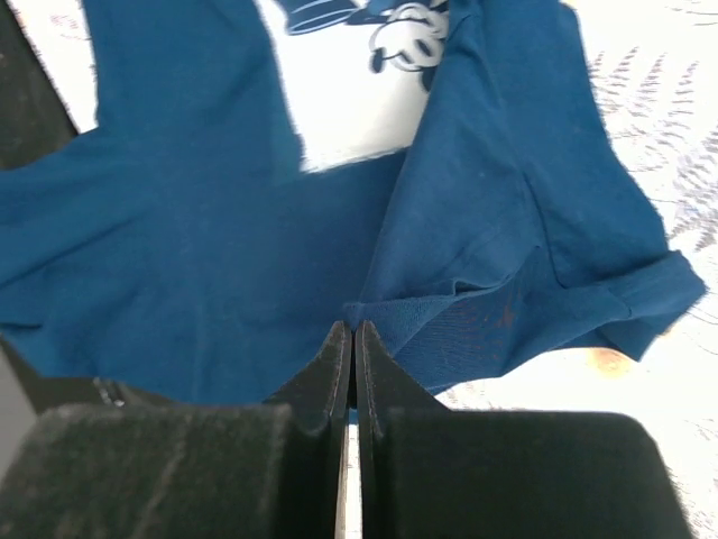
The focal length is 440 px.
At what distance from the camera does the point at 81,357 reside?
0.980 feet

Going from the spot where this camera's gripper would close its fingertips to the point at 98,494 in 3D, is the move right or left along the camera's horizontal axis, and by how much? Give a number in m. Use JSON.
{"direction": "left", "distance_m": 0.017}

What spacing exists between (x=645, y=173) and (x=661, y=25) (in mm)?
91

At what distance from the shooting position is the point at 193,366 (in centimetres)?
29.9

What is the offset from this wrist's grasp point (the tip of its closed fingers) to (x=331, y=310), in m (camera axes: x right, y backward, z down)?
(-0.017, -0.142, 0.005)

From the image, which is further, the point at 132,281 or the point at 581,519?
the point at 132,281

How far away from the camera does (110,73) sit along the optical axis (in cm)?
29.1

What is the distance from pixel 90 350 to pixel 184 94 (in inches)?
7.29

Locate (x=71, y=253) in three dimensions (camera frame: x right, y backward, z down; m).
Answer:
(-0.194, -0.293, -0.014)

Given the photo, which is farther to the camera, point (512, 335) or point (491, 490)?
point (512, 335)

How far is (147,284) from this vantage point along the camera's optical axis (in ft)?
0.99

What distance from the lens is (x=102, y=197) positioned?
0.29 meters

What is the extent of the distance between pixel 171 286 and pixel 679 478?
1.189ft

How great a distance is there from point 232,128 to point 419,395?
0.26m

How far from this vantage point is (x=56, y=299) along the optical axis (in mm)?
293

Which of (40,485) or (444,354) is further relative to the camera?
(444,354)

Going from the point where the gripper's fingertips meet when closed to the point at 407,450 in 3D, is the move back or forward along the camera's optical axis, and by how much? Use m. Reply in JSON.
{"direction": "back", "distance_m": 0.117}

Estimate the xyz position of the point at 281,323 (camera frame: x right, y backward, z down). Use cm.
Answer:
(-5.2, -29.4, 3.3)

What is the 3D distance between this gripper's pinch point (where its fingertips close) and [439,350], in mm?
143

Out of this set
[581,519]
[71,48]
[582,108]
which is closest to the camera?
[581,519]

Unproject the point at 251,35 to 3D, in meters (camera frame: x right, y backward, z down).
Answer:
(-0.070, -0.283, -0.155)

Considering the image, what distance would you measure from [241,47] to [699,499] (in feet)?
1.38

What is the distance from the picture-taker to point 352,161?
0.29 metres

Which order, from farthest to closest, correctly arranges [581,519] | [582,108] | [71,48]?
[71,48] > [582,108] > [581,519]

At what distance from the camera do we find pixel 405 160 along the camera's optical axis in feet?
0.87

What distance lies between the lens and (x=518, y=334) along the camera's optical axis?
0.28m

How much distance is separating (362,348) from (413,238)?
16.1cm
